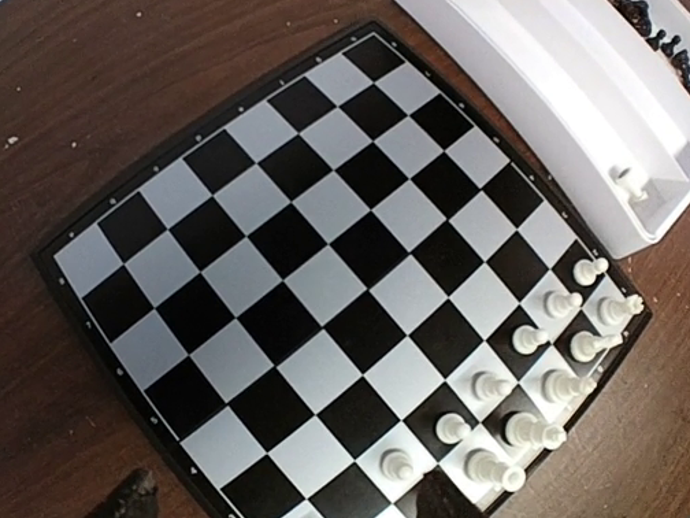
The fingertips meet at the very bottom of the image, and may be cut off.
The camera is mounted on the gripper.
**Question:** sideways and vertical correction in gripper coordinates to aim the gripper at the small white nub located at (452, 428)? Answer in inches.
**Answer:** 3.2 right, then 3.0 down

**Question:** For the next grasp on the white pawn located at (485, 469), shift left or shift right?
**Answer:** right

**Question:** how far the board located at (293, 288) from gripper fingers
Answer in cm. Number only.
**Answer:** 15.3

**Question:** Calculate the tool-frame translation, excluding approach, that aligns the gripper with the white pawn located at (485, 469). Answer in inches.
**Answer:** 4.0 right, then 3.8 down

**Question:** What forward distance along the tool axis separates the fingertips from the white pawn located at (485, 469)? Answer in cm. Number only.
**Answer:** 7.9

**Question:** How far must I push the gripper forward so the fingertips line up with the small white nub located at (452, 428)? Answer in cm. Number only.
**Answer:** 9.2

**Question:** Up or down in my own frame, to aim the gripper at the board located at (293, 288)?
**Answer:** down

